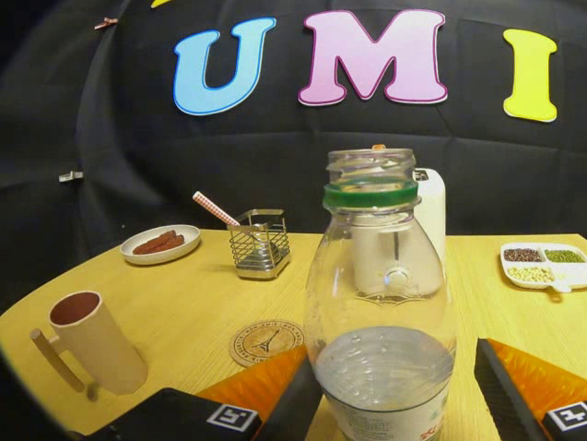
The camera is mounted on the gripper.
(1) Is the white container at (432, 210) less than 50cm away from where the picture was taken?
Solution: yes
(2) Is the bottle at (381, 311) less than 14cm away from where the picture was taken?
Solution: yes
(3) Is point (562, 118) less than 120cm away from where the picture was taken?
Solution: yes
